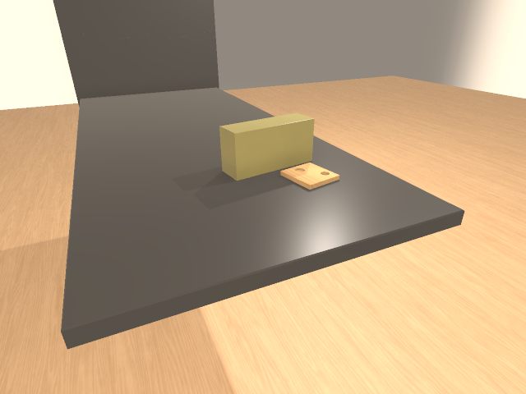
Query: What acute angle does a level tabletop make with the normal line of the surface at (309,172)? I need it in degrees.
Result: 90 degrees
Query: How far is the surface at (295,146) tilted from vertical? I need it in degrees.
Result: 0 degrees
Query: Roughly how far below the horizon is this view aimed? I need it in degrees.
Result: 27 degrees
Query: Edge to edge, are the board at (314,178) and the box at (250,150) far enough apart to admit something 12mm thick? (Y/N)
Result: Y
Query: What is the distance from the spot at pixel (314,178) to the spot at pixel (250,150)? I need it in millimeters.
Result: 134mm
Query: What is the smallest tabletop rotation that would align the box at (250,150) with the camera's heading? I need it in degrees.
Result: 57 degrees
